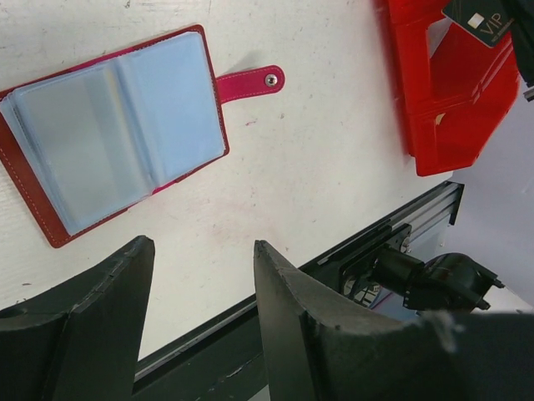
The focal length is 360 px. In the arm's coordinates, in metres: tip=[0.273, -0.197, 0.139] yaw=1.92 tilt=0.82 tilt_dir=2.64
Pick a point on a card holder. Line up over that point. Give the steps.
Card holder: pixel (106, 129)
Where the gripper would land: (88, 174)
Offset right in the image ≈ 0.016 m
Offset up in the image ≈ 0.028 m
Image right, in the arm's axes = (cos(yaw), sin(yaw)) = (cos(1.92), sin(1.92)) = (-0.342, 0.940)
Image up, in the arm's axes = (-sin(yaw), cos(yaw)) = (-0.940, -0.342)
Move = offset right · image right + offset up · image up = 0.016 · (-0.342, 0.940) + 0.028 · (-0.940, -0.342) = (-0.032, 0.005) m
Target = tip + move = (0.273, -0.197) + (-0.032, 0.005) = (0.241, -0.192) m
Length of the move = √((-0.032)² + 0.005²) = 0.032 m
Lined up to begin with (within 0.02 m)? 0.032 ≥ 0.02, so no
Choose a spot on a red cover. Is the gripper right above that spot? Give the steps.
Red cover: pixel (239, 85)
Where the gripper would land: (88, 174)
Offset right in the image ≈ 0.125 m
Offset up in the image ≈ 0.053 m
Image right, in the arm's axes = (cos(yaw), sin(yaw)) = (cos(1.92), sin(1.92)) = (-0.342, 0.940)
Image up, in the arm's axes = (-sin(yaw), cos(yaw)) = (-0.940, -0.342)
Move = offset right · image right + offset up · image up = 0.125 · (-0.342, 0.940) + 0.053 · (-0.940, -0.342) = (-0.093, 0.099) m
Target = tip + move = (0.273, -0.197) + (-0.093, 0.099) = (0.180, -0.098) m
Length of the move = √((-0.093)² + 0.099²) = 0.136 m
Lined up (within 0.02 m)? 0.136 ≥ 0.02, so no
